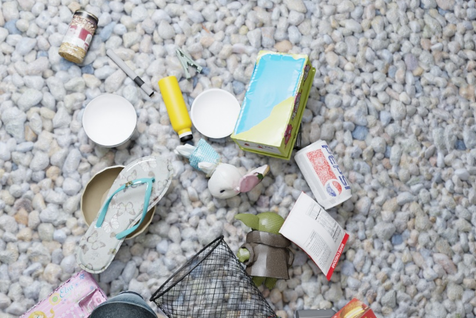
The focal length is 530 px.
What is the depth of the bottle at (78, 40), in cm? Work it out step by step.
Edges: (89, 12), (68, 61)
Physical span parallel to the image plane ≈ 11.6 cm
Apparent span = √((89 - 68)² + (61 - 12)²) = 53 px
Distance from the camera = focal length × physical span / apparent span = 530 × 11.6 / 53 = 116.0 cm
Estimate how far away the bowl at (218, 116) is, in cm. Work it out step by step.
Edges: (189, 112), (239, 111)
Physical span parallel to the image plane ≈ 11.1 cm
Apparent span = √((239 - 189)² + (112 - 111)²) = 50 px
Distance from the camera = focal length × physical span / apparent span = 530 × 11.1 / 50 = 117.7 cm
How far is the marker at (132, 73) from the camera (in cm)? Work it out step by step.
Edges: (106, 50), (154, 95)
Physical span parallel to the image plane ≈ 14.7 cm
Apparent span = √((154 - 106)² + (95 - 50)²) = 66 px
Distance from the camera = focal length × physical span / apparent span = 530 × 14.7 / 66 = 118.0 cm
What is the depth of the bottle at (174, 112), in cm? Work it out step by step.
Edges: (166, 76), (188, 140)
Physical span parallel to the image plane ≈ 14.8 cm
Apparent span = √((188 - 166)² + (140 - 76)²) = 68 px
Distance from the camera = focal length × physical span / apparent span = 530 × 14.8 / 68 = 115.4 cm
